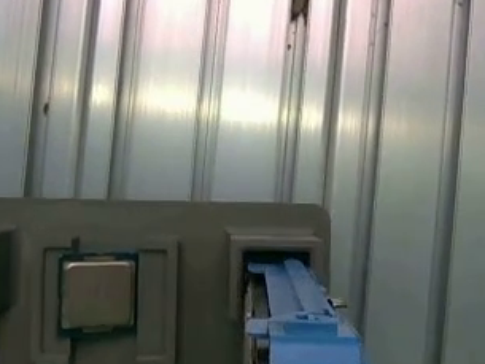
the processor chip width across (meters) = 0.032
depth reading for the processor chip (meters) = 0.285
